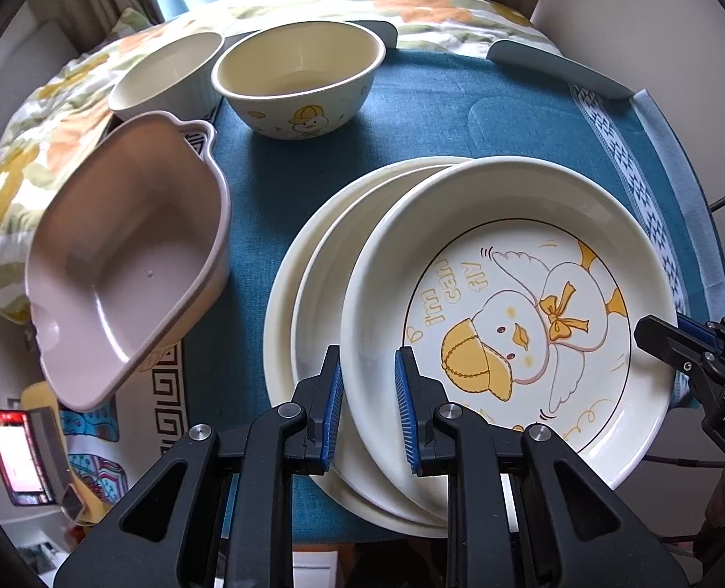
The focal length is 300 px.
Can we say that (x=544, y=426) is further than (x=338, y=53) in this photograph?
No

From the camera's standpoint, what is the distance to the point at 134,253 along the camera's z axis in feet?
0.511

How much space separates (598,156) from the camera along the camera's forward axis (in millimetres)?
201

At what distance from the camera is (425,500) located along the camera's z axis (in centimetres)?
8.5

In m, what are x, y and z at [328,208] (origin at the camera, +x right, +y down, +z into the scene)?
(-0.016, -0.038, 0.130)

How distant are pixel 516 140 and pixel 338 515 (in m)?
0.286

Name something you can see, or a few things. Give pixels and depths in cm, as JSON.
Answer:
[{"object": "plain cream bowl", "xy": [168, 77], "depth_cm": 17.7}, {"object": "yellow duck drawing", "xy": [510, 317], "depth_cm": 12.5}, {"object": "duck bowl", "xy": [298, 77], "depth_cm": 18.1}, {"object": "tilted pink leaf-shaped dish", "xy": [125, 274], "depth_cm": 15.2}]

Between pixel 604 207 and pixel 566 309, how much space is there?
6.0 centimetres

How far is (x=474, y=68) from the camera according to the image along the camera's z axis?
8.44 inches

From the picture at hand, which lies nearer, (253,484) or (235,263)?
(253,484)

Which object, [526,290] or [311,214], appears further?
[311,214]

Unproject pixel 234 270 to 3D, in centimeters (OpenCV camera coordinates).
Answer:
(-7.4, -1.3, 16.0)

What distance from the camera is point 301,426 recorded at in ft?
0.246

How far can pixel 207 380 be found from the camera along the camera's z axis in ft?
0.475

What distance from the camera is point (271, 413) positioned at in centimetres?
7.6

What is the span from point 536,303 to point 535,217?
46 millimetres

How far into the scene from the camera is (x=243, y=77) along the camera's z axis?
0.152 m

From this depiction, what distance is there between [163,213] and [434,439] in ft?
0.657
